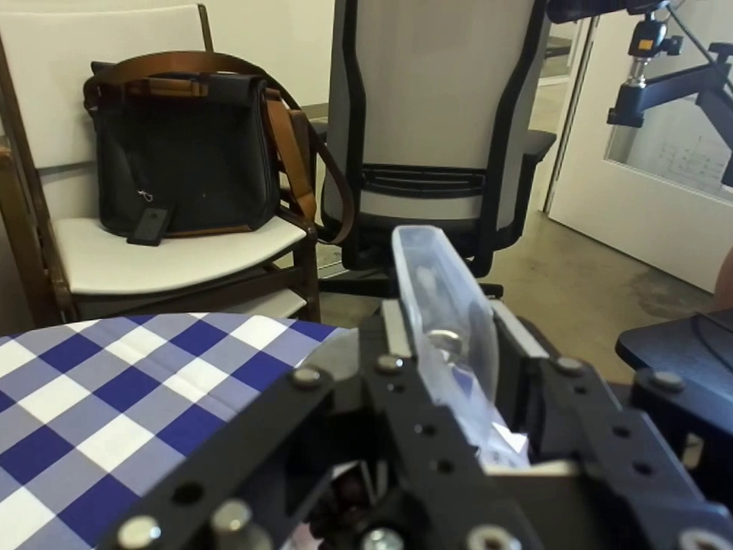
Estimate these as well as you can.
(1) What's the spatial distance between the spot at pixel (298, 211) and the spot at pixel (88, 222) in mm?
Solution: 454 mm.
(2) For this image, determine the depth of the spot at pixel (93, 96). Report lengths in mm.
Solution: 1142 mm.
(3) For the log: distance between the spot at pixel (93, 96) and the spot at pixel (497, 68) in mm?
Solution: 885 mm.
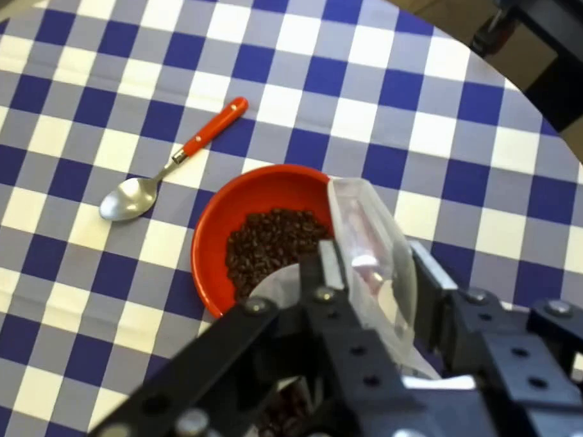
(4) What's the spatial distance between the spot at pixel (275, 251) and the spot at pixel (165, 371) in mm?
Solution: 377 mm.
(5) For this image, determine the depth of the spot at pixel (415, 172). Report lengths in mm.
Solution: 493 mm.
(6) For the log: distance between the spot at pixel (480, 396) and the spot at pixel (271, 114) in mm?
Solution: 457 mm.
